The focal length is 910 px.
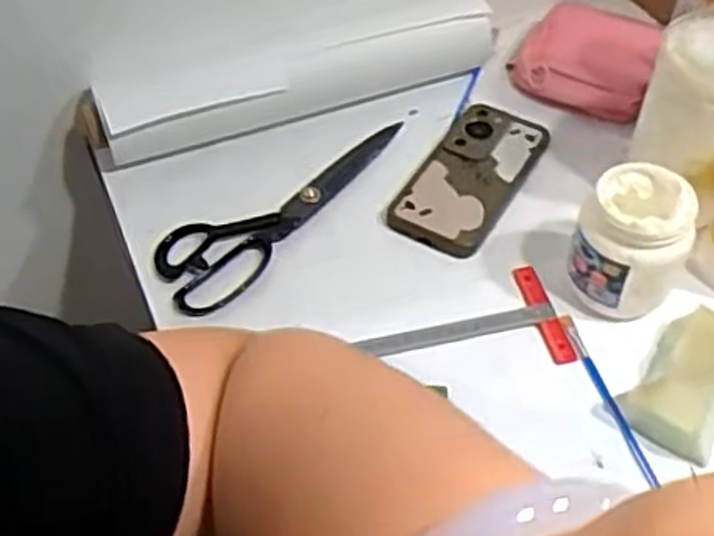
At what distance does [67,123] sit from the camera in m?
0.813

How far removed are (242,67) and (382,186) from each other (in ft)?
0.511

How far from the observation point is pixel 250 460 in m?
0.325

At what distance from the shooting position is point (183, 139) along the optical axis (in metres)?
0.776

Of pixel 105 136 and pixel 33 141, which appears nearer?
pixel 105 136

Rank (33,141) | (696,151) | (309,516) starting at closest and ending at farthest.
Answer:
(309,516) → (696,151) → (33,141)

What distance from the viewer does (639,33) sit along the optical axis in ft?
2.706

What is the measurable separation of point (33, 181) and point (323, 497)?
64.7 cm

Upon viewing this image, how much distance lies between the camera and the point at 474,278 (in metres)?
0.706

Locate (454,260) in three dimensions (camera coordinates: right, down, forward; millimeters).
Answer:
(76, -5, 712)

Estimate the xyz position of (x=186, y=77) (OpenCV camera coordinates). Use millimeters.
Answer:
(-147, -164, 791)

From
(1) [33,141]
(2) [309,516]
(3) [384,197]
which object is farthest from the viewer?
(1) [33,141]

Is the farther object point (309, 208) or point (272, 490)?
point (309, 208)

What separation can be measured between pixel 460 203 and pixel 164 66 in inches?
11.08

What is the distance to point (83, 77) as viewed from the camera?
0.792m

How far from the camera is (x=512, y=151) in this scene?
772mm

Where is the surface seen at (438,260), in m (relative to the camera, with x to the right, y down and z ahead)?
(0.064, -0.005, 0.715)

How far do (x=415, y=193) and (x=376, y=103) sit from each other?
0.465ft

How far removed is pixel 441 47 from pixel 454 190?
163mm

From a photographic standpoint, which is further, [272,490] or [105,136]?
[105,136]

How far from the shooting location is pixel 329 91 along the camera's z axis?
31.97 inches

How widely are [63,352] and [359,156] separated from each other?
47.1cm

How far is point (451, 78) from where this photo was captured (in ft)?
2.834
